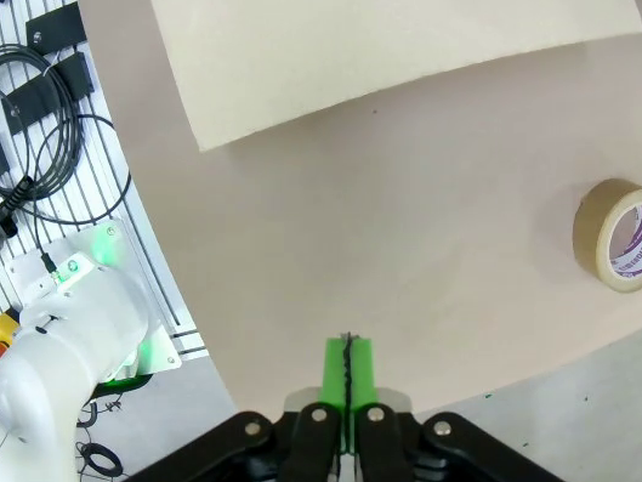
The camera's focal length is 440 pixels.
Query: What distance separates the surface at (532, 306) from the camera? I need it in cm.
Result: 42.6 centimetres
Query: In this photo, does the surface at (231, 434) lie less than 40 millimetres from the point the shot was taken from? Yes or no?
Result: No
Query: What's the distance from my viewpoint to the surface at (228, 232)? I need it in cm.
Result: 40.0 centimetres
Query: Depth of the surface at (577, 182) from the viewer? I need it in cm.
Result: 38.3 centimetres
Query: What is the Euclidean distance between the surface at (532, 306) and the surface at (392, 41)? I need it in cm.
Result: 32.5 centimetres
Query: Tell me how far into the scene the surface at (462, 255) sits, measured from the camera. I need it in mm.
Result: 407 millimetres
